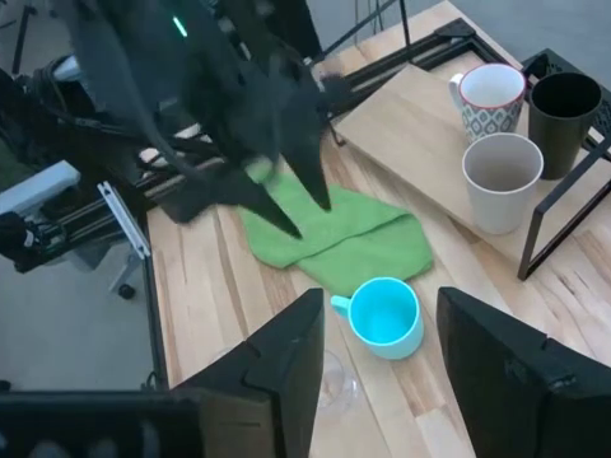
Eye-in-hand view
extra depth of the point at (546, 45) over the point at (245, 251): 109.2 cm
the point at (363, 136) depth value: 70.8 cm
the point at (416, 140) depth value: 66.5 cm
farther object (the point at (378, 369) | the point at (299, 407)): The point at (378, 369)
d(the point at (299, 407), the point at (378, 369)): 50.9 cm
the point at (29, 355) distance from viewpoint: 197.5 cm
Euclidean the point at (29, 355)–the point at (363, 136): 199.3 cm
